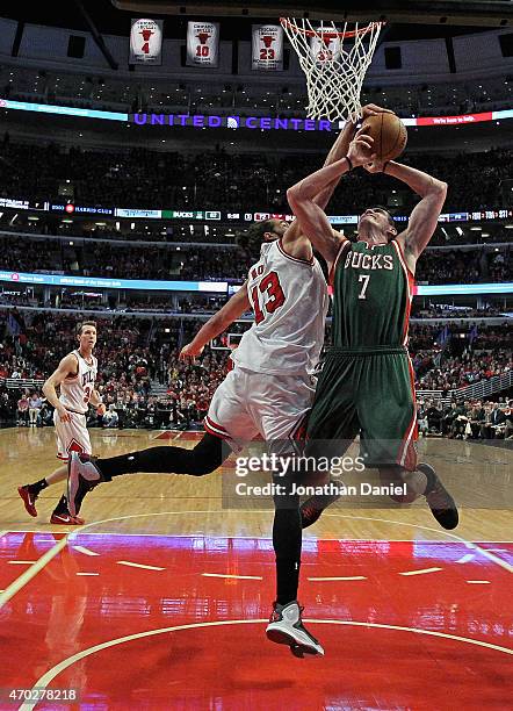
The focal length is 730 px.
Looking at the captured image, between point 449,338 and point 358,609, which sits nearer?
point 358,609

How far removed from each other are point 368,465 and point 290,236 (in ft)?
4.12

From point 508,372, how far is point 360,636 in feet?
80.5

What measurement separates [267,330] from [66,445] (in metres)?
4.30

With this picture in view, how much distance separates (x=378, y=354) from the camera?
11.8ft

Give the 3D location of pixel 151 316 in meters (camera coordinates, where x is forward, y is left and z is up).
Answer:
(36.47, 5.26, 1.95)

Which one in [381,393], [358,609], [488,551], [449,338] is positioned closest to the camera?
[381,393]

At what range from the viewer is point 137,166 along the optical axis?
3822 centimetres

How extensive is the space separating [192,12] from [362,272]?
5.62ft

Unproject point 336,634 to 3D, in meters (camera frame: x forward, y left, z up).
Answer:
(4.11, -0.45, -1.58)

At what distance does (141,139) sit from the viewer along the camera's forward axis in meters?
38.8

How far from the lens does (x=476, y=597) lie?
4.88 m

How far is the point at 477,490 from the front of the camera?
10227 mm

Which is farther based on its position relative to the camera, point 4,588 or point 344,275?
point 4,588

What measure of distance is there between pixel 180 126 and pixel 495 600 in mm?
34078

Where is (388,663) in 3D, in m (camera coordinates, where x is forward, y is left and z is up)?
(3.65, -0.66, -1.54)

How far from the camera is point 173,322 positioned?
37.3 m

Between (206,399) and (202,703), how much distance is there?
2093cm

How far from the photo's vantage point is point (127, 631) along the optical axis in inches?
161

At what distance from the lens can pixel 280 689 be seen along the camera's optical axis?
3.29m

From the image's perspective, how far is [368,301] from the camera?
358cm

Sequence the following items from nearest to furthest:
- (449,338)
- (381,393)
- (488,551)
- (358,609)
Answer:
(381,393)
(358,609)
(488,551)
(449,338)

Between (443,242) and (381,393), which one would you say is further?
(443,242)
